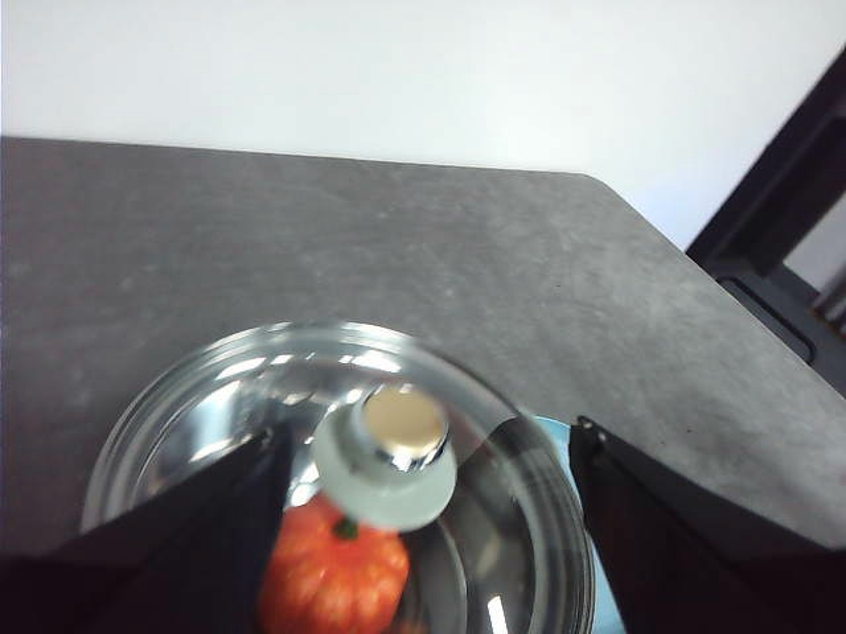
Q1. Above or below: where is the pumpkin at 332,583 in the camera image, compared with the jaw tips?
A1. below

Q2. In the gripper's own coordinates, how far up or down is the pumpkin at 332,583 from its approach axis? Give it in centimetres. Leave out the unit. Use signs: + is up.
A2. -15.3

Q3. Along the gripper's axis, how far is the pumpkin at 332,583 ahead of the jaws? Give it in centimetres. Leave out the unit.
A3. 12.4

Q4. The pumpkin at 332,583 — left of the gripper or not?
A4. yes

